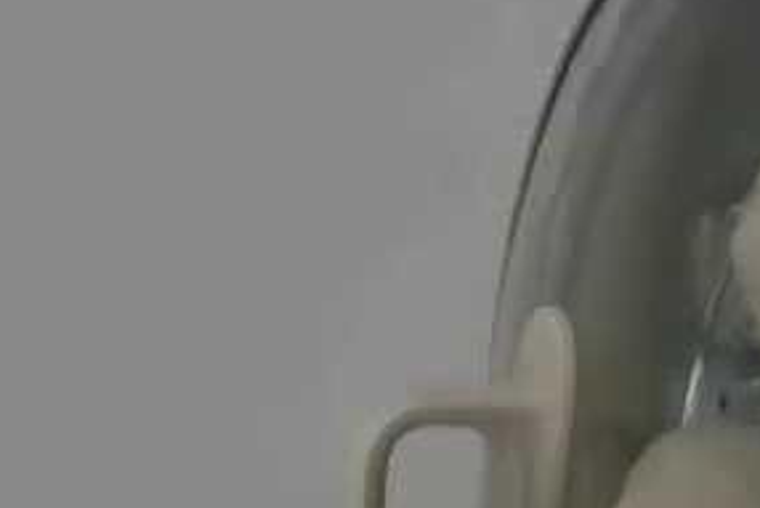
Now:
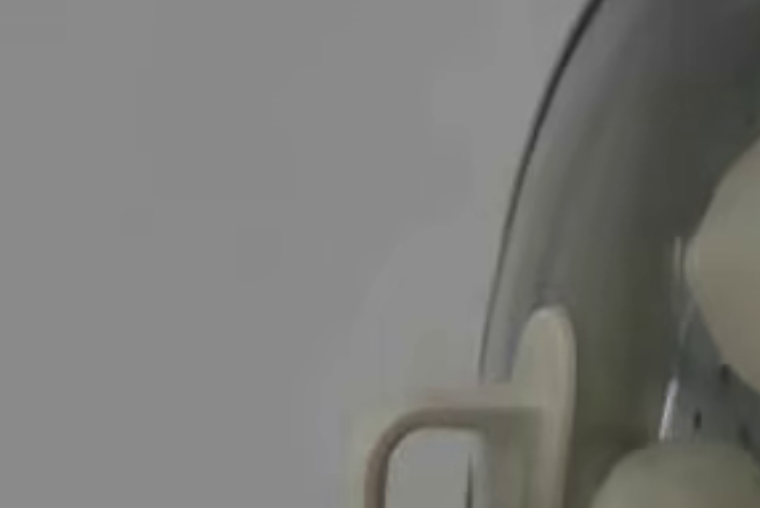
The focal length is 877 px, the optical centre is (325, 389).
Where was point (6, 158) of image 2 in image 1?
[12, 142]
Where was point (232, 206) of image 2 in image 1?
[241, 190]
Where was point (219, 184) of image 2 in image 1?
[228, 168]
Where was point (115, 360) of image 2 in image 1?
[124, 347]
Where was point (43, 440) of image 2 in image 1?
[53, 428]
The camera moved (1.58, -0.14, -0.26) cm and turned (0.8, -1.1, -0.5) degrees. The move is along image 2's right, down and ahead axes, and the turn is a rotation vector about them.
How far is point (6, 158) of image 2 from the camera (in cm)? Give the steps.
In image 1: (12, 142)
Lens distortion: small
With the camera's turn undone = (12, 142) rotated by (-0.8, 1.1, 0.5) degrees = (34, 154)
Disparity in x = 34 - 6 = 28 px
Pixels from centre = 34 - 325 = -291 px
Depth = (focal length × move right - pixels from centre × move ahead) / disparity = (877 × 1.58 - (-291) × (-0.26)) / 28 = (1385.66 - 75.66) / 28 = 1310 / 28 = 46.8 cm
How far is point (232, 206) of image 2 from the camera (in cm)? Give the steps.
In image 1: (241, 190)
Lens distortion: small
With the camera's turn undone = (241, 190) rotated by (-0.8, 1.1, 0.5) degrees = (260, 203)
Disparity in x = 260 - 232 = 28 px
Pixels from centre = 260 - 325 = -65 px
Depth = (focal length × move right - pixels from centre × move ahead) / disparity = (877 × 1.58 - (-65) × (-0.26)) / 28 = (1385.66 - 16.9) / 28 = 1368.76 / 28 = 48.9 cm
